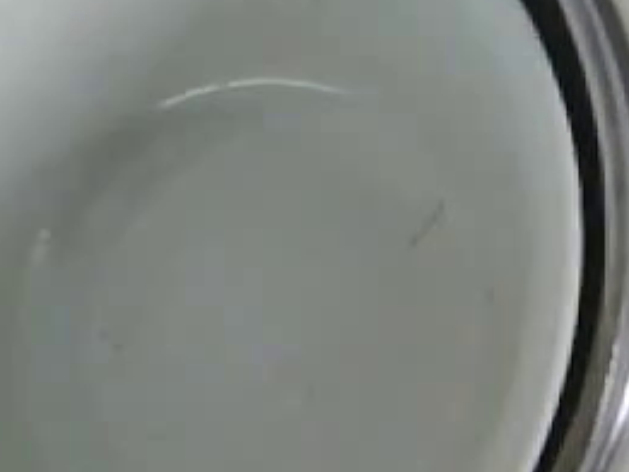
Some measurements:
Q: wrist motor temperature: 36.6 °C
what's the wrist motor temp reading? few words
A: 36.6 °C
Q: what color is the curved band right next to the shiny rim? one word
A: Black
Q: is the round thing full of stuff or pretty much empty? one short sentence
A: It looks basically empty, with just a few small dark marks.
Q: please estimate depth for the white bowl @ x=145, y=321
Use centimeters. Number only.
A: 21.9
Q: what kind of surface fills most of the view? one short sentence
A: It's a smooth, pale grey-white rounded surface.
